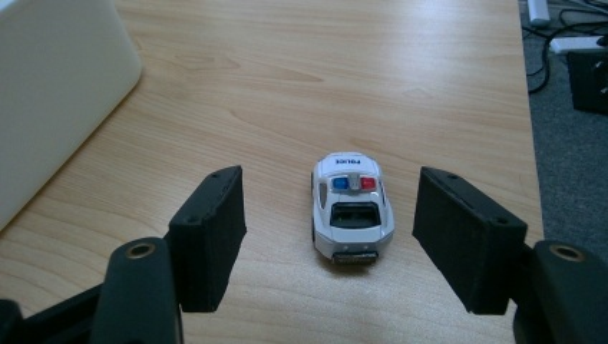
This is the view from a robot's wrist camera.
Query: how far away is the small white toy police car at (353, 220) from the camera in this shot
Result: 150 mm
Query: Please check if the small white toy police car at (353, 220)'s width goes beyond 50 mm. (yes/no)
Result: No
